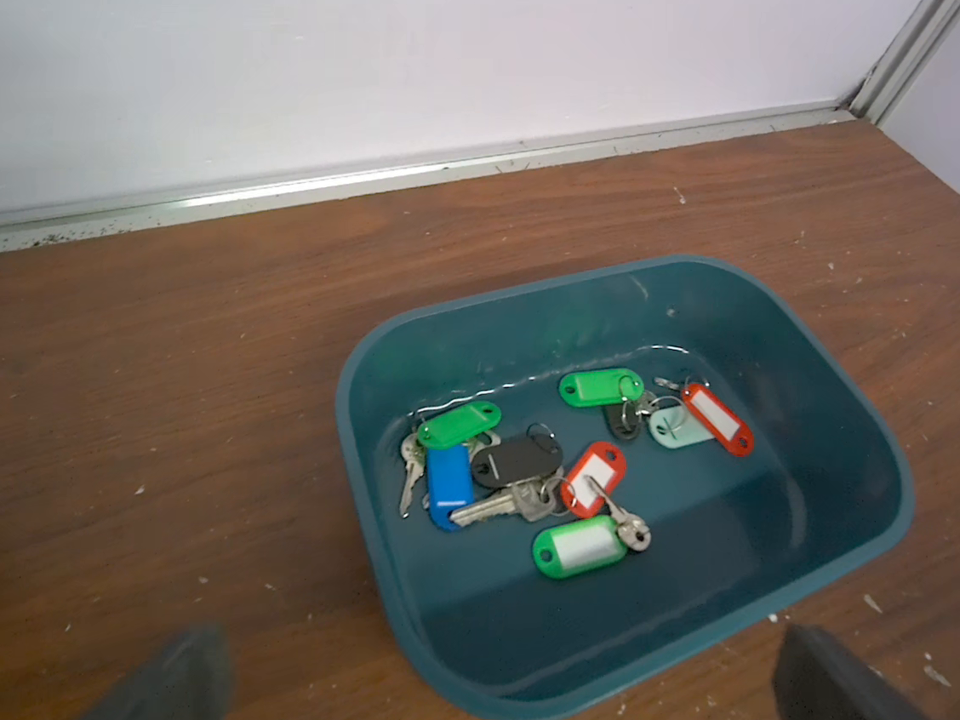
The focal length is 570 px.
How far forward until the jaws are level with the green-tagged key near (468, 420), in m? 0.188
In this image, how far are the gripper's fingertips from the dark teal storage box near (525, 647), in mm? 183
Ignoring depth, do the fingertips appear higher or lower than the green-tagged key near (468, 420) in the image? lower
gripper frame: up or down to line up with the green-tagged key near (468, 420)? down
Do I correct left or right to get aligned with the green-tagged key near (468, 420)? left
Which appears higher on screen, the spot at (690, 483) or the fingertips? the spot at (690, 483)
